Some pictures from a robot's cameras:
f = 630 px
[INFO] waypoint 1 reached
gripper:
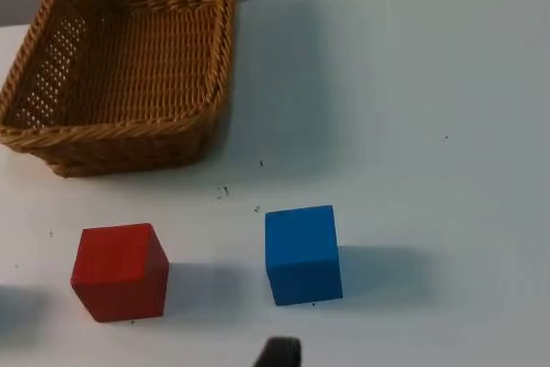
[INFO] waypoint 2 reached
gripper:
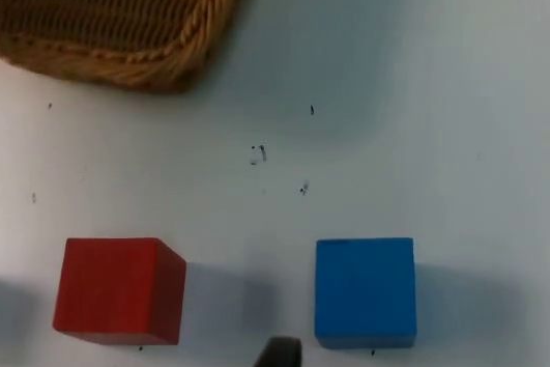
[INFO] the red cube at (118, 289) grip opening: 6.8cm
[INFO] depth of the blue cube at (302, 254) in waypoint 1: 43.4cm
